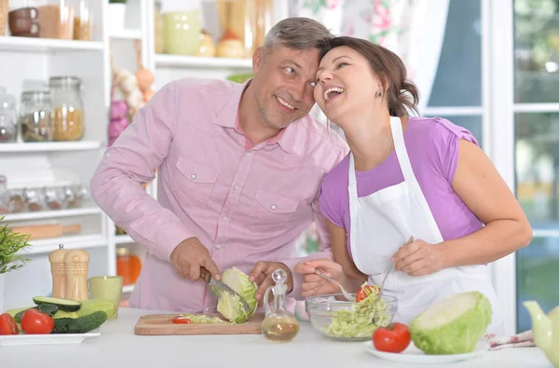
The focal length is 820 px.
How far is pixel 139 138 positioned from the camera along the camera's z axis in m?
2.60

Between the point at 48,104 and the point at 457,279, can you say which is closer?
the point at 457,279

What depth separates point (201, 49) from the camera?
159 inches

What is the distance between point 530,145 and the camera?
4.22 m

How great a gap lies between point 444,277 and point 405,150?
0.35 meters

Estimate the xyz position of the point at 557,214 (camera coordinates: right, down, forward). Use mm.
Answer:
(1425, 158, 4223)

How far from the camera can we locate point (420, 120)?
2230 millimetres

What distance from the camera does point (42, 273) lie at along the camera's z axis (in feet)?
12.1

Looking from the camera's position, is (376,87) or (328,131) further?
(328,131)

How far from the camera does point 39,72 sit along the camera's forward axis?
3670 mm

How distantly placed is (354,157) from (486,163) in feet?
1.28

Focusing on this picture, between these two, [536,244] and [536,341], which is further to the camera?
[536,244]

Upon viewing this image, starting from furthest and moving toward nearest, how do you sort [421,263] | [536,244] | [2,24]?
[536,244]
[2,24]
[421,263]

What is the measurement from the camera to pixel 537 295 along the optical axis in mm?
4277

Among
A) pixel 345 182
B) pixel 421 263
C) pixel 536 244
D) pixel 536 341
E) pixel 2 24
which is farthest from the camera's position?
pixel 536 244

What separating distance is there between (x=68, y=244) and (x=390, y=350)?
2123mm

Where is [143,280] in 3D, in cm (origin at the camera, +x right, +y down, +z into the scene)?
(-45, 32, 275)

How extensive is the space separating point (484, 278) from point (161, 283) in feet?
3.52

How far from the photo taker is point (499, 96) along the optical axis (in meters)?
4.17

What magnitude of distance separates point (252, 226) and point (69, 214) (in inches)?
45.9

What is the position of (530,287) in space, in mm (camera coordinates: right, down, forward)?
(1298, 534, 4258)

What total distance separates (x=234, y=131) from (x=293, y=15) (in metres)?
1.90

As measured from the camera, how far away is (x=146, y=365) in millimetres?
1741
